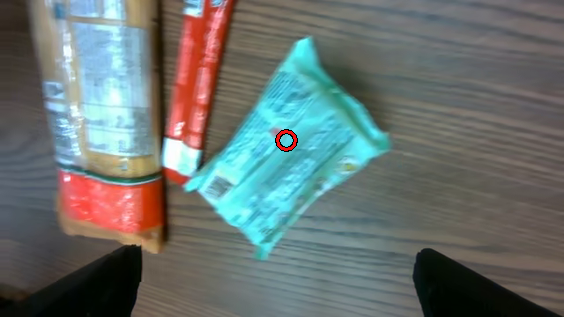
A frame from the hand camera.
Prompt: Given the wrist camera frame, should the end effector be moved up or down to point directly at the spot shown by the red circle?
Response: up

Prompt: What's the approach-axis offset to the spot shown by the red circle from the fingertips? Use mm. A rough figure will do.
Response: 82

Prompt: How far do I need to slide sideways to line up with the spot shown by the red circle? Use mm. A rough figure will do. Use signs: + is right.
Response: 4

